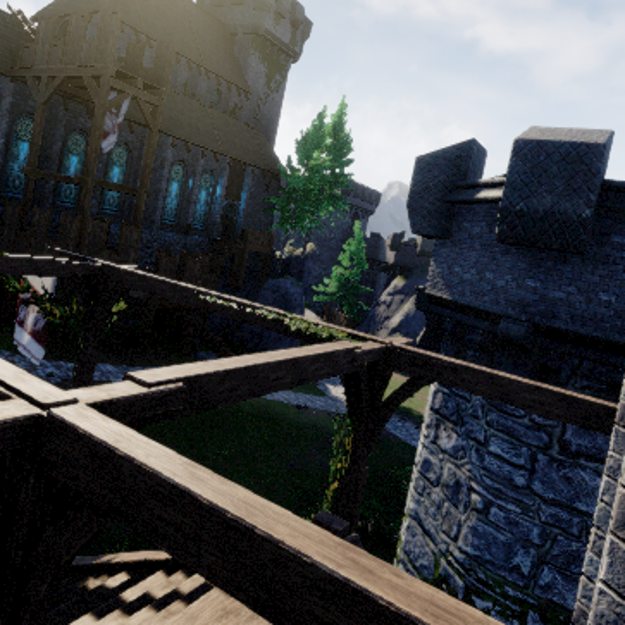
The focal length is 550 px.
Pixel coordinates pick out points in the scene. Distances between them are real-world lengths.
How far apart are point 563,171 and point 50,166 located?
76.9ft

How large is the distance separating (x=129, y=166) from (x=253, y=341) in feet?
52.7

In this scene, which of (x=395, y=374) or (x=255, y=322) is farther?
(x=395, y=374)

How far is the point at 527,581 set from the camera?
1107cm

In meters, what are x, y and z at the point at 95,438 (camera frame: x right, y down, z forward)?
(-1.15, 0.65, 2.86)

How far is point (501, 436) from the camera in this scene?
11.3 metres

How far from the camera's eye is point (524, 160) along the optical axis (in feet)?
32.1

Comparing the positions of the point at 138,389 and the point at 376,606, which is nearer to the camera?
the point at 376,606

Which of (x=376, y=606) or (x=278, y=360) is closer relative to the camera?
(x=376, y=606)

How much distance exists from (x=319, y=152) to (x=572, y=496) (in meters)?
35.5

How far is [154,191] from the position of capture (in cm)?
3220

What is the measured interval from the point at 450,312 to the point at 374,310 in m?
43.8

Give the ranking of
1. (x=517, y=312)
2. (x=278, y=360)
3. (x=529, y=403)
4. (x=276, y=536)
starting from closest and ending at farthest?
(x=276, y=536), (x=278, y=360), (x=529, y=403), (x=517, y=312)

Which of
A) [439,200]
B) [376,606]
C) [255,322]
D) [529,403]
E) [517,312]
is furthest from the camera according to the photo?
[439,200]

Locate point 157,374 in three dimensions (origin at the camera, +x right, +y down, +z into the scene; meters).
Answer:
(-1.20, 0.46, 4.18)

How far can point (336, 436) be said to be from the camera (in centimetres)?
898

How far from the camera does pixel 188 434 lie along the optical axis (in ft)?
67.0

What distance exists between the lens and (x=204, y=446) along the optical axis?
20.5 meters

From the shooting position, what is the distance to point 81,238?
20046 mm

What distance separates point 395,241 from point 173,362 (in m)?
37.1

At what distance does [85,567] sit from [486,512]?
7.32 m

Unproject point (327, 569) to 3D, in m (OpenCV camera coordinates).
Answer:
(0.04, 0.97, 2.28)

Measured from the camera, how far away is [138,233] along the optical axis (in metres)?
22.5
